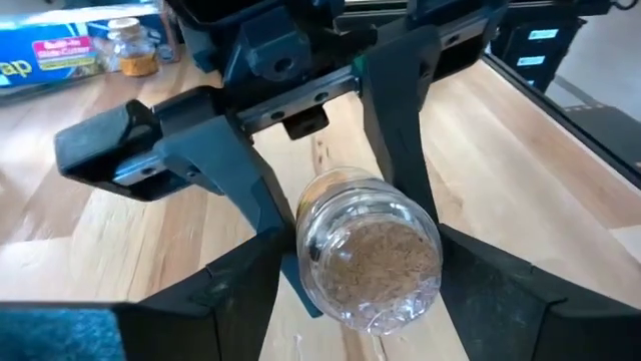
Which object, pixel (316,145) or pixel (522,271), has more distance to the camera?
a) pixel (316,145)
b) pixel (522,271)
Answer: a
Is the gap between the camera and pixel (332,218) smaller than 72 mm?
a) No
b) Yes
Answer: a
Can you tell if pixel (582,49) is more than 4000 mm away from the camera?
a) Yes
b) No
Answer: b
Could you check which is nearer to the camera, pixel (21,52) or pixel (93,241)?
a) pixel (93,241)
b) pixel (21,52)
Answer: a
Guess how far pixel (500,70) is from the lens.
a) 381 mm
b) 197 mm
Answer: a
